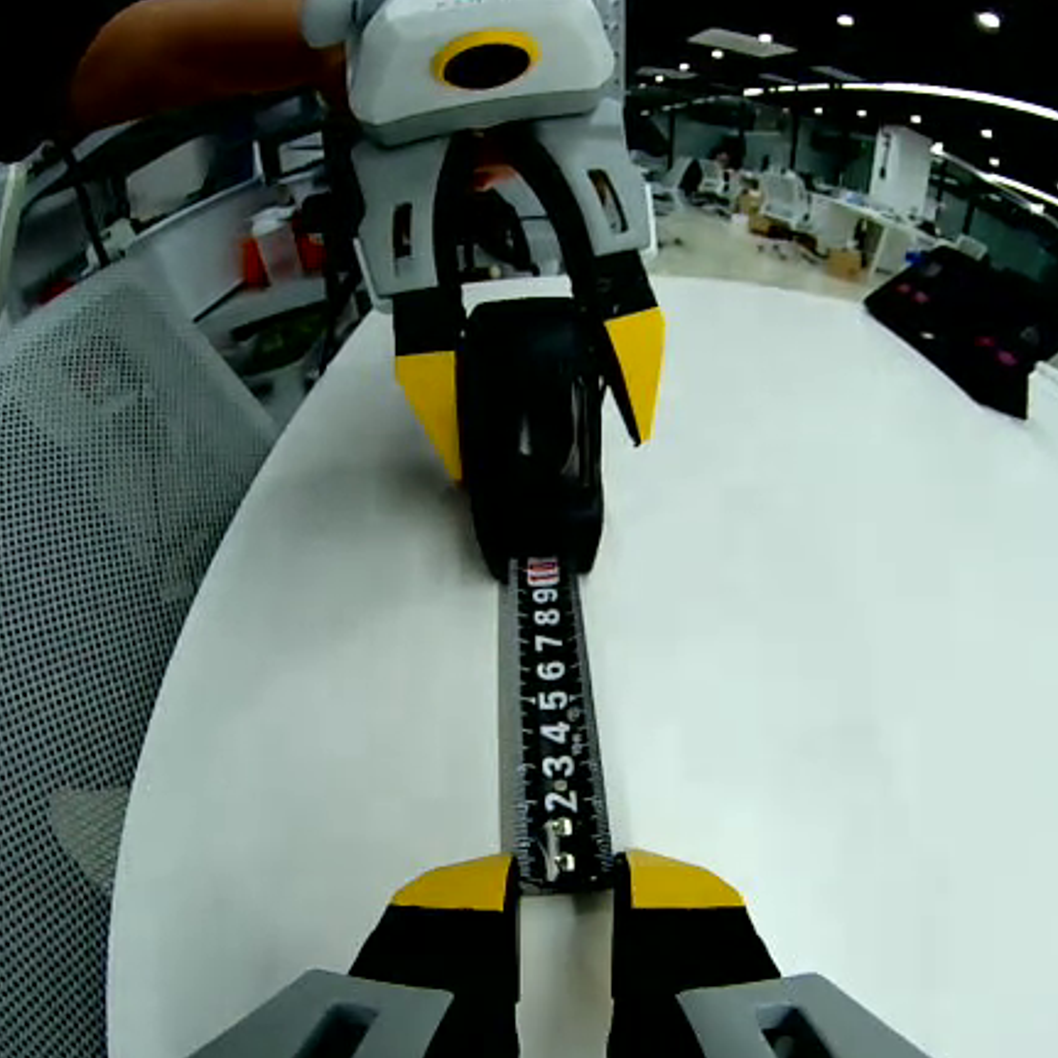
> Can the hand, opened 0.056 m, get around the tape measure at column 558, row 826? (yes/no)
yes
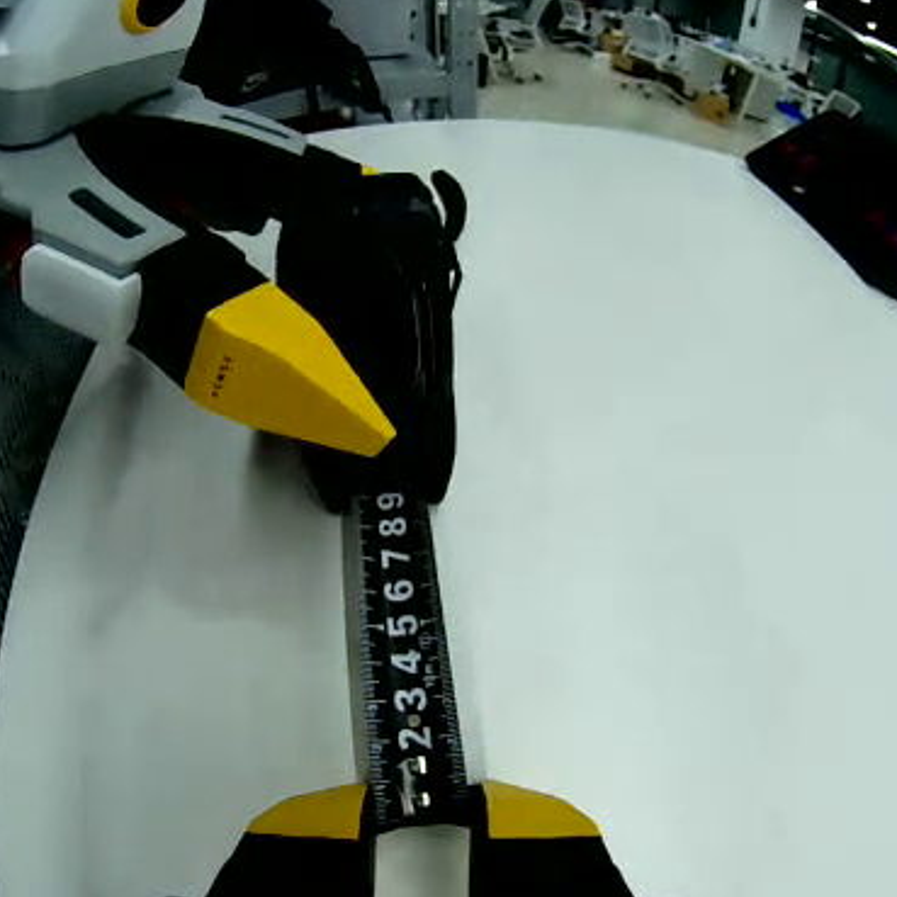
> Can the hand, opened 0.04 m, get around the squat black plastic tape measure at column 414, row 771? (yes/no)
yes
